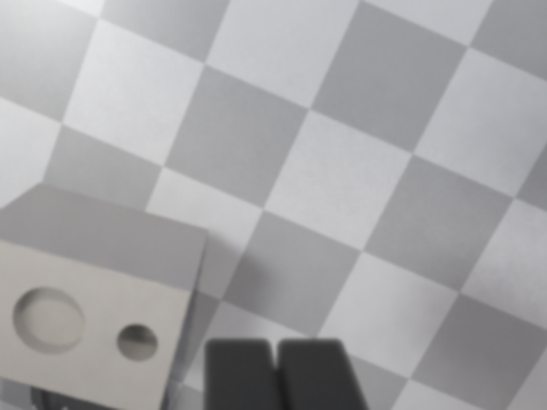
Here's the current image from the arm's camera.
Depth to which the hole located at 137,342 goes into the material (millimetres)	15
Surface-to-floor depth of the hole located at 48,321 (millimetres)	6
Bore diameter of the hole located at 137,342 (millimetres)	12
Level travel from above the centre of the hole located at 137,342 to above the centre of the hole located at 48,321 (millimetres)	25
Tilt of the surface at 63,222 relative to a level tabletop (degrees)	90
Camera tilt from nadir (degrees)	15
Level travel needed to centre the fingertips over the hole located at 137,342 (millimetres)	43
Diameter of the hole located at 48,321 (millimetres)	21
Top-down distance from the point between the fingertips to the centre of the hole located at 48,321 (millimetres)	63
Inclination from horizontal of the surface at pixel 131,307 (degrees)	0
